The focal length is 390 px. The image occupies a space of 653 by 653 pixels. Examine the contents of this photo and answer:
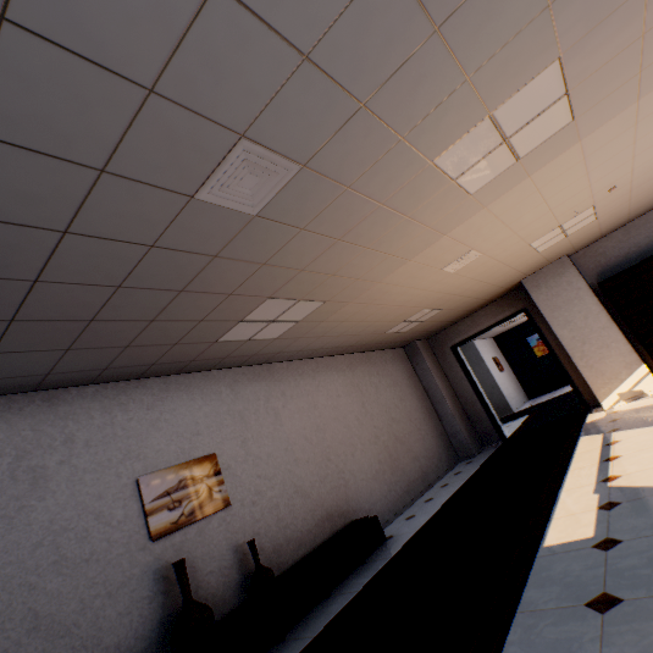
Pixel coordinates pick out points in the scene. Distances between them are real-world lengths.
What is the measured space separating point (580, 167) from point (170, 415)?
5.44 m

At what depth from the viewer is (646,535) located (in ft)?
9.33

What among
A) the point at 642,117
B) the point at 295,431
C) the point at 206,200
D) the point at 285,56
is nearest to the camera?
the point at 285,56

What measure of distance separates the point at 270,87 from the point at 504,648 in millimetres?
3338

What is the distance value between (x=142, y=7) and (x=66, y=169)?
32.5 inches

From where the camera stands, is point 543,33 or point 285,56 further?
point 543,33

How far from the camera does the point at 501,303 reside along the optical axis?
371 inches

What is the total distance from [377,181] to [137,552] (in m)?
4.00

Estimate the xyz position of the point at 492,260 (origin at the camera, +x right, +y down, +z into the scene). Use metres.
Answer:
(2.64, -1.05, 6.14)

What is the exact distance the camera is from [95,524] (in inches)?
145

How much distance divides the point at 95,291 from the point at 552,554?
4002 mm

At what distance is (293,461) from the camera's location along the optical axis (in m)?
5.73

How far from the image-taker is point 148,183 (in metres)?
2.06

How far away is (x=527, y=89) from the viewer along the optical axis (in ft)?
8.53

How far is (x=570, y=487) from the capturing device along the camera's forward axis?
14.6 feet

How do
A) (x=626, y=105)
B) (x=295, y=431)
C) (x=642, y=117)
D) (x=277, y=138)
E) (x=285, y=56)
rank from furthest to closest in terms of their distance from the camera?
(x=295, y=431), (x=642, y=117), (x=626, y=105), (x=277, y=138), (x=285, y=56)

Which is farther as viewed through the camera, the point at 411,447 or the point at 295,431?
the point at 411,447

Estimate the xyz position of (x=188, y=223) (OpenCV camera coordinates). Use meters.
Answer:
(-0.89, -0.66, 2.49)

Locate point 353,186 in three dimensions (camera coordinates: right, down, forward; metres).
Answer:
(0.20, -1.04, 2.82)

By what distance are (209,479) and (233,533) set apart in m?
0.67

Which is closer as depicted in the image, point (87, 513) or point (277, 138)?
point (277, 138)

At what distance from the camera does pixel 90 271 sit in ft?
8.32

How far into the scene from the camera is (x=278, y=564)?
4808 millimetres
